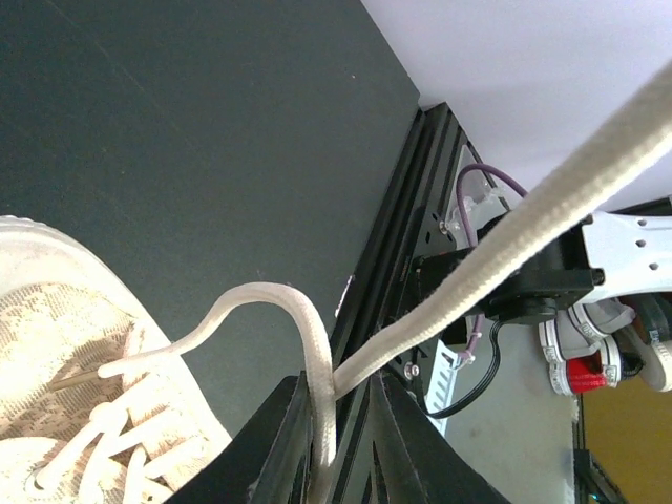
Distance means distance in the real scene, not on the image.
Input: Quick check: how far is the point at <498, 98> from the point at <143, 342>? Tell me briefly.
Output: That's roughly 56.1 cm.
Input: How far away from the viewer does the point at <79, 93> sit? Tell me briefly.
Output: 21.5 cm.
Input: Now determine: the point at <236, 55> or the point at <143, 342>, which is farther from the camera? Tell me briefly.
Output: It would be the point at <236, 55>.
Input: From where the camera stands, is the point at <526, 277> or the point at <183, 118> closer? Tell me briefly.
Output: The point at <183, 118>.
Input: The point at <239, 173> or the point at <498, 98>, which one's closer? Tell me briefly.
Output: Pretty sure it's the point at <239, 173>.
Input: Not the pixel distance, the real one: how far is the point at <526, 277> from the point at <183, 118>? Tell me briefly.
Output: I'd say 26.0 cm.
